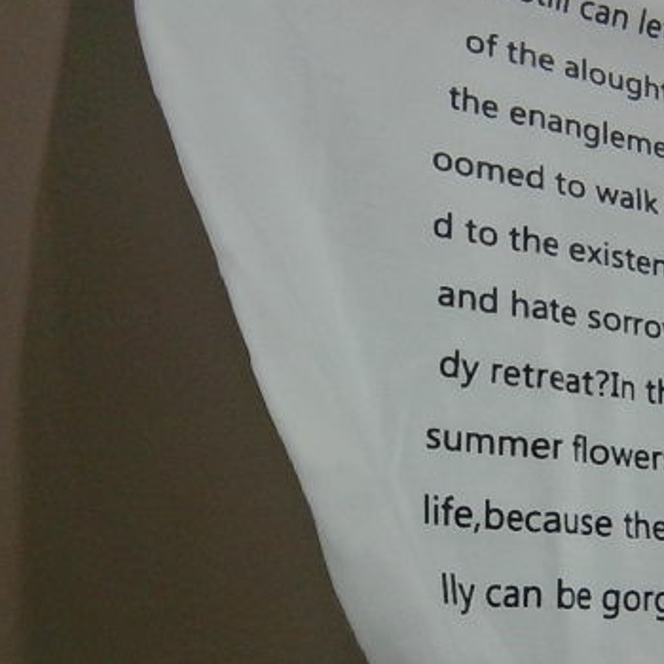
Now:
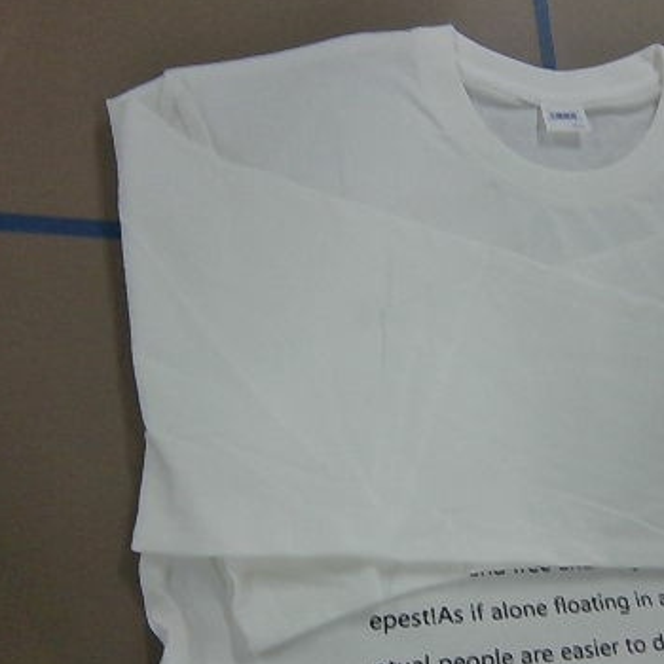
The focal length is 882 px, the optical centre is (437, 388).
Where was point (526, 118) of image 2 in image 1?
out of view
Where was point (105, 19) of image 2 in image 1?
out of view
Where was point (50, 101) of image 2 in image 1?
out of view
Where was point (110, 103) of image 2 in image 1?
out of view
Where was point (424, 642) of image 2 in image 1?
[532, 204]
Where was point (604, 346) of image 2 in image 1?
out of view
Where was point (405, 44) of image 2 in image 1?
out of view
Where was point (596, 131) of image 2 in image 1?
out of view
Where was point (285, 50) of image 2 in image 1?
out of view
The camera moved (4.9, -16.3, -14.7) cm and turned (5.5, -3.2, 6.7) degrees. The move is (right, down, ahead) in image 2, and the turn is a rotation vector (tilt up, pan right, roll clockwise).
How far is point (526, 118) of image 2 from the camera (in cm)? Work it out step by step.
Match in image 1: out of view, so can't triangulate
Estimated depth ≈ 56.1 cm
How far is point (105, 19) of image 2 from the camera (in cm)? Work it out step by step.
Match in image 1: out of view, so can't triangulate
Estimated depth ≈ 50.2 cm
